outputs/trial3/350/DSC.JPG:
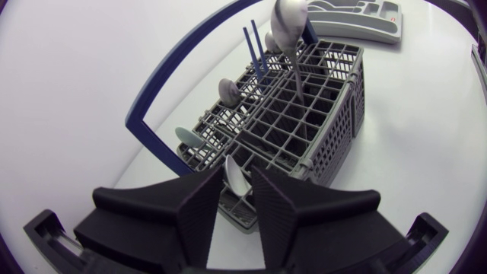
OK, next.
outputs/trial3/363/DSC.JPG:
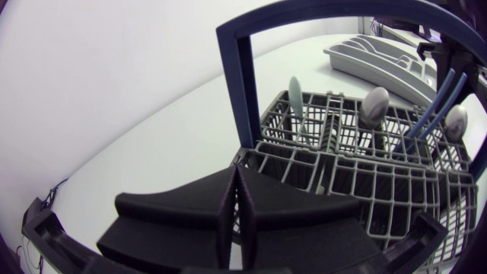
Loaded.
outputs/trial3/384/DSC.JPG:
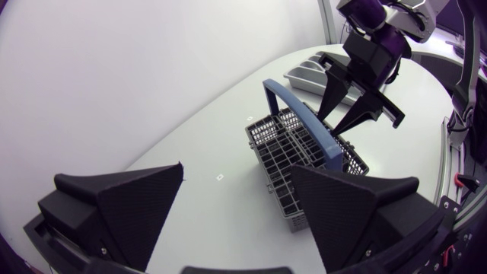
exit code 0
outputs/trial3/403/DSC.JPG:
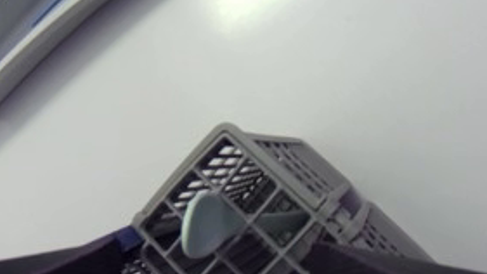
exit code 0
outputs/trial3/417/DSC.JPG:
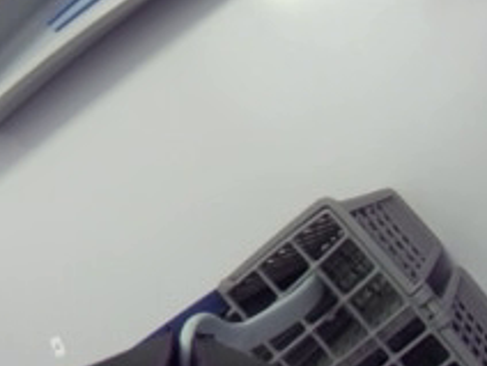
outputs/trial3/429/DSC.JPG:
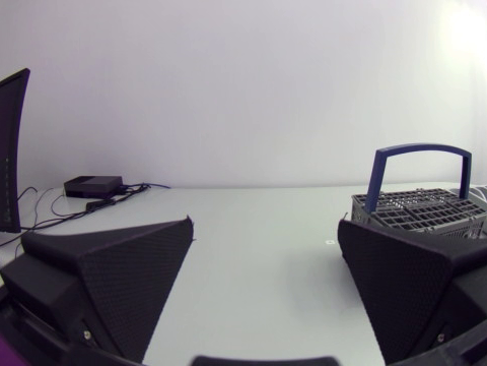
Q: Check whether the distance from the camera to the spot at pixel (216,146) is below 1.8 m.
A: yep
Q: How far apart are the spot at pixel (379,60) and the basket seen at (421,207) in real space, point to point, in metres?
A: 0.666
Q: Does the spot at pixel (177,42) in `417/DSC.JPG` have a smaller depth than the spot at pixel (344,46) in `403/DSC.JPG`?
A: nope
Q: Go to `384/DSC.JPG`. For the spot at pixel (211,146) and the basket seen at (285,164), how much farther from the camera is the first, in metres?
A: 0.277
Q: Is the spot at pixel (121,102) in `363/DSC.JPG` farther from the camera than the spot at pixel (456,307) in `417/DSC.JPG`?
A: yep
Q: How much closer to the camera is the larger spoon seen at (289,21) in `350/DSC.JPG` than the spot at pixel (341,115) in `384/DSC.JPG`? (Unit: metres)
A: 0.324
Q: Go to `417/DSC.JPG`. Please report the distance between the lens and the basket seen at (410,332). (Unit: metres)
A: 0.185
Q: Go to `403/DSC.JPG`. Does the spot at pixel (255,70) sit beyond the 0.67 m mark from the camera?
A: nope
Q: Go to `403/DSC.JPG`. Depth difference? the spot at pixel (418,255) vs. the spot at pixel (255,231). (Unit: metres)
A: 0.065
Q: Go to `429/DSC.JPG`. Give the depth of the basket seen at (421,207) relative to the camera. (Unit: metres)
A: 0.273
